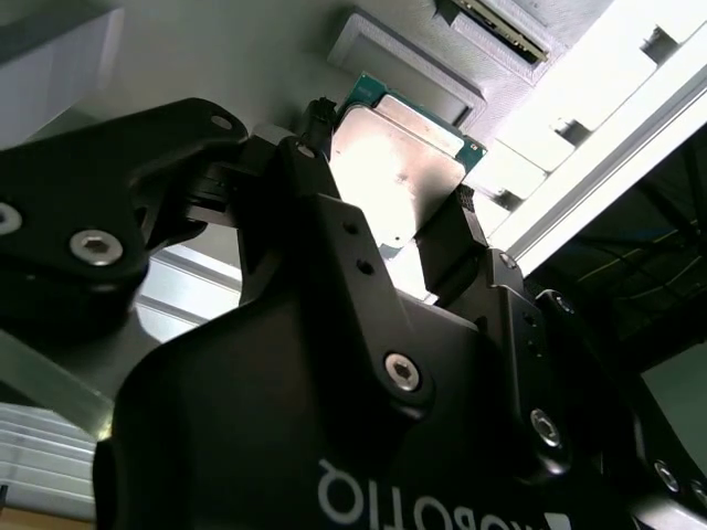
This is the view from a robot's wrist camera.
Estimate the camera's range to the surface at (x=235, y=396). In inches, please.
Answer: Around 2.4 inches.
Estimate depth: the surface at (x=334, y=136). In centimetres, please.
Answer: Around 13.8 centimetres.
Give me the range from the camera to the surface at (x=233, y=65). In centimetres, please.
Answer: Around 16.1 centimetres.
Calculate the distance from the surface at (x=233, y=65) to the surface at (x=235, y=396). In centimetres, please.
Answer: Around 13.9 centimetres.
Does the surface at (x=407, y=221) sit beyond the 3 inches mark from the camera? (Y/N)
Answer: Y.
